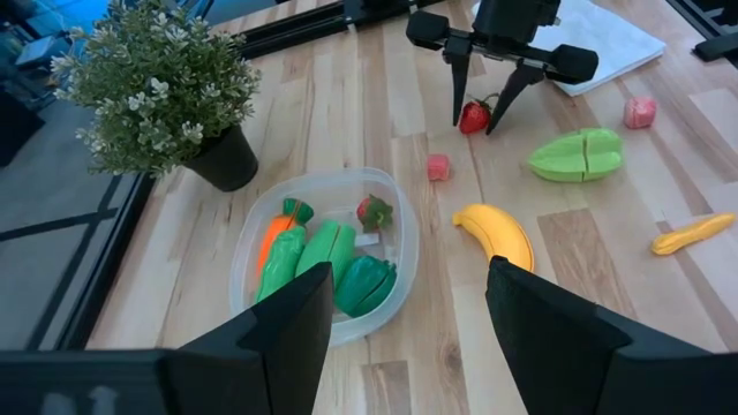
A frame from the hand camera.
For a person standing opposite the camera and facing it, which side of the small strawberry at (373,211) is the plant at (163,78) on from their point of view, left or right?
Answer:
right
If this photo were flipped left to right, would the small strawberry at (373,211) appear to the right or left of the plant?
Answer:
left
Turn the image upside down: which of the plant or the small strawberry at (373,211) would now appear lower?
Answer:
the plant
Taking image rows numbered from the bottom, is the row of the plant minus the row of the small strawberry at (373,211) positive or negative?
Answer:
positive
